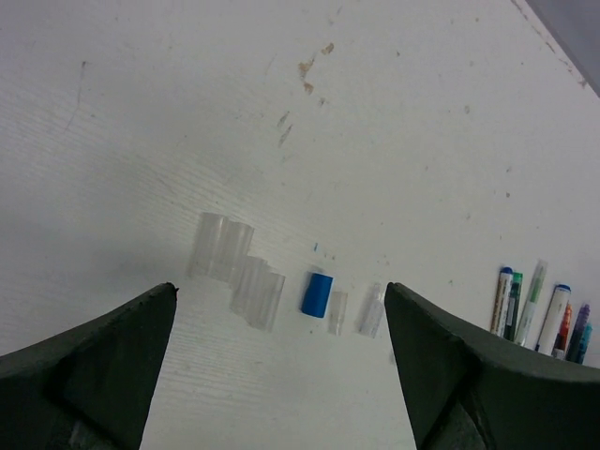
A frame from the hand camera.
[request] Operator check: the blue cap seen at (x=316, y=294) left or right of TCP?
[reply] right
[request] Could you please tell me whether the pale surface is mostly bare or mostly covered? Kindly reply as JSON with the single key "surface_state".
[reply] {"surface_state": "mostly bare"}
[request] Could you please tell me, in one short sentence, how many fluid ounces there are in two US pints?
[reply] There are 32 US fluid ounces in two US pints.
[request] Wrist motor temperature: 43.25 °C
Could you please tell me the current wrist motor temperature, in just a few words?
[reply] 43.25 °C
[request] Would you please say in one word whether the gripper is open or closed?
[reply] Open
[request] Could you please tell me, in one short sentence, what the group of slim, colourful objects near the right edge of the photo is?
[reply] It is a row of pens or markers.
[request] If I'm looking through this camera, how far away is the blue cap seen at (x=316, y=294)?
[reply] approximately 10.4 in
